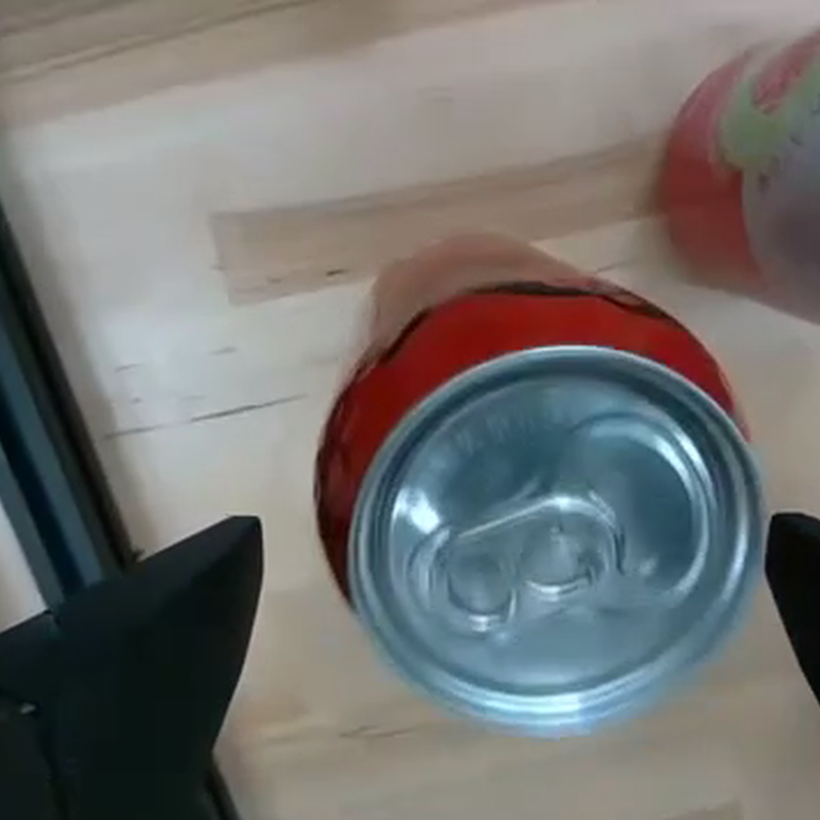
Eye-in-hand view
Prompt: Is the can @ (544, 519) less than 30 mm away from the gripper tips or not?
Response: yes

